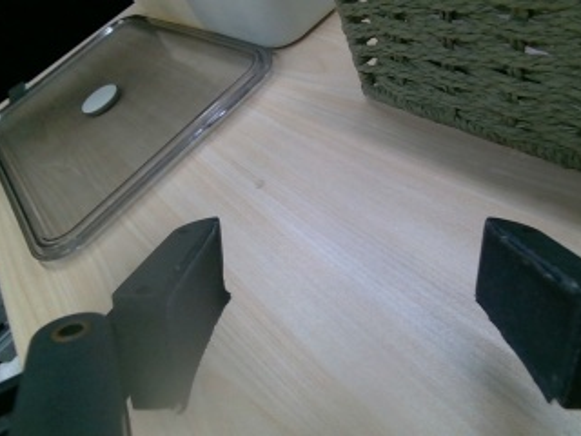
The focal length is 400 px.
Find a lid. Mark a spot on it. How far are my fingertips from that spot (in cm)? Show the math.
Where the fingertips would meet: pixel (348, 239), depth: about 11.2 cm
Lid: pixel (120, 109), depth: about 32.3 cm
Ahead = object depth - fingertip depth = 32.3 - 11.2 = 21.1 cm
Right of the fingertips: about -17.0 cm
Down from the fingertips: about -9.4 cm
Distance = sqrt(ahead^2 + right^2 + down^2) = sqrt(21.1^2 + (-17.0)^2 + (-9.4)^2) = 28.7 cm
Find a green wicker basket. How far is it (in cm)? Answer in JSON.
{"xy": [565, 77], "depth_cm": 12.9}
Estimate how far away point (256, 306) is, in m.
0.170
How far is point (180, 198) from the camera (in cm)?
23.1
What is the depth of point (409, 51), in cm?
17.3
